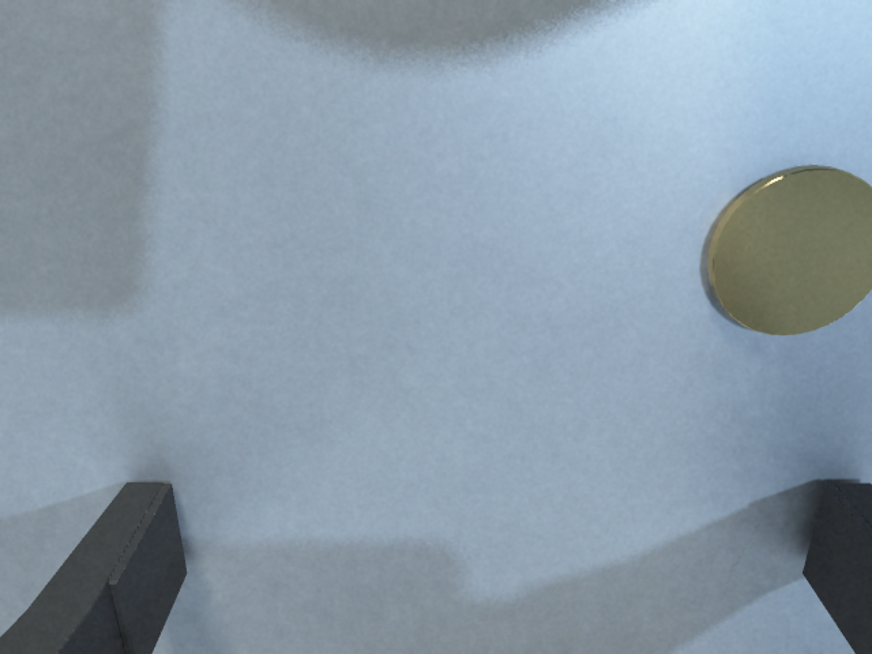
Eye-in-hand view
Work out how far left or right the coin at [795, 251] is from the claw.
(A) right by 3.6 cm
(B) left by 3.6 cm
A
